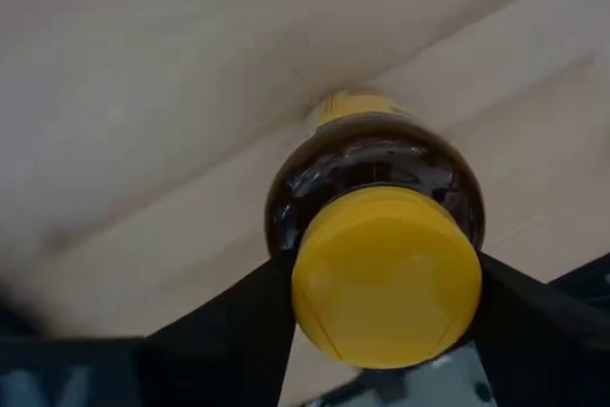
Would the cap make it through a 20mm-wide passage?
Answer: no
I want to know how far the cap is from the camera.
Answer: 85mm
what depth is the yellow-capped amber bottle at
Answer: 84mm
